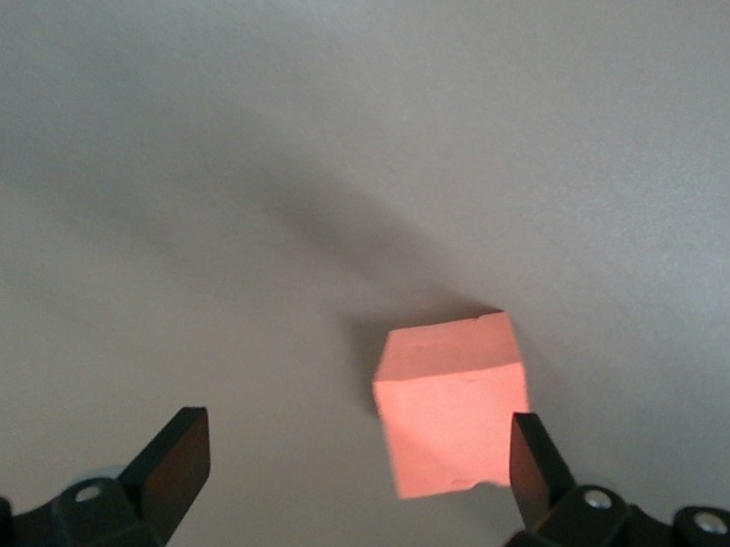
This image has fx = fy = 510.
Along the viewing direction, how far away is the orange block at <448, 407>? 220 millimetres
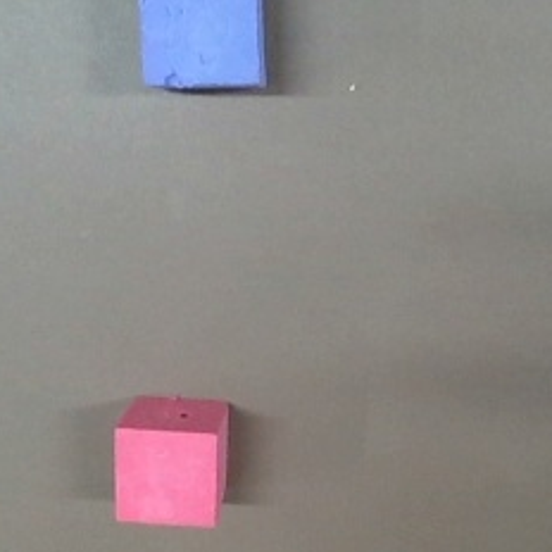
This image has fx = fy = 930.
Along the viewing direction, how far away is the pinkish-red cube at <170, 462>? 536 millimetres
